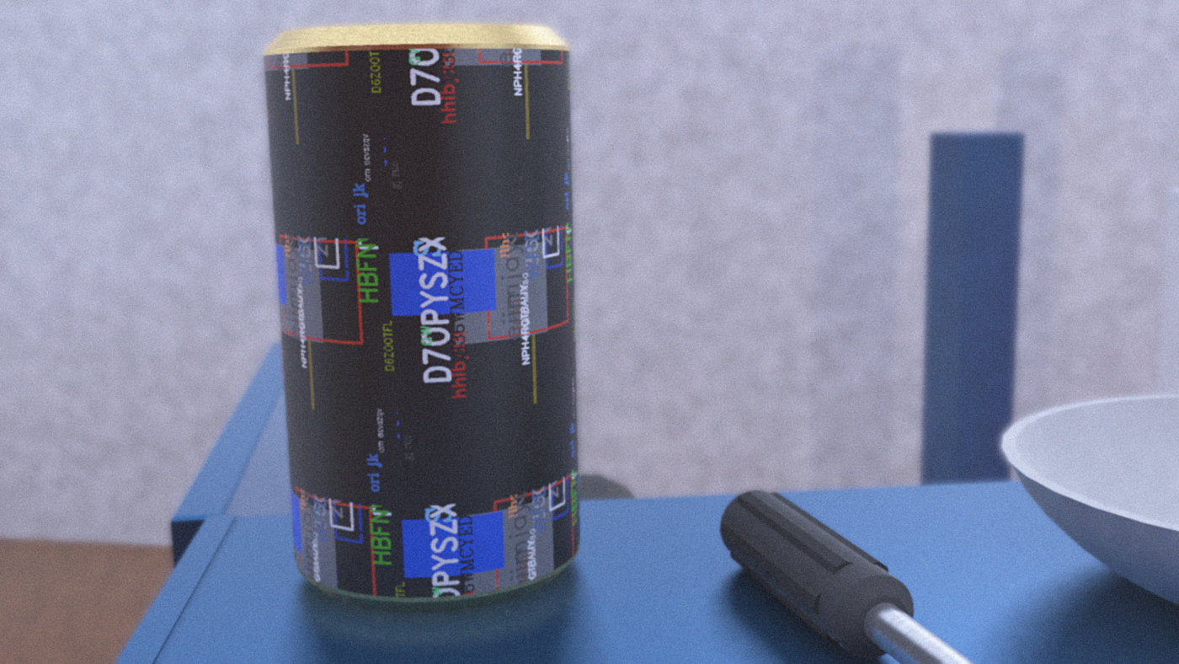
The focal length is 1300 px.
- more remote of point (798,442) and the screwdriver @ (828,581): point (798,442)
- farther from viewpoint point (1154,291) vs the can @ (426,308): point (1154,291)
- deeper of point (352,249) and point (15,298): point (15,298)
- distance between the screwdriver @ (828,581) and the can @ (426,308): 10 centimeters
